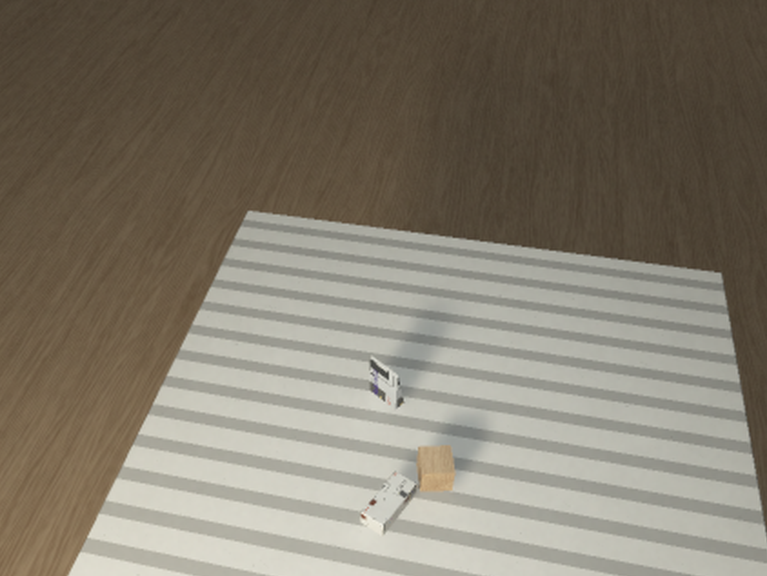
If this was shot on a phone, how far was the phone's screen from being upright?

43°

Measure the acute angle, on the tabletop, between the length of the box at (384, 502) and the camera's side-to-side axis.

55°

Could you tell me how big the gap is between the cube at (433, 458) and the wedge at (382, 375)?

0.08m

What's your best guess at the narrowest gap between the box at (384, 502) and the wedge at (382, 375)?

0.10m

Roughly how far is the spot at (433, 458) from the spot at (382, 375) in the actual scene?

0.13m

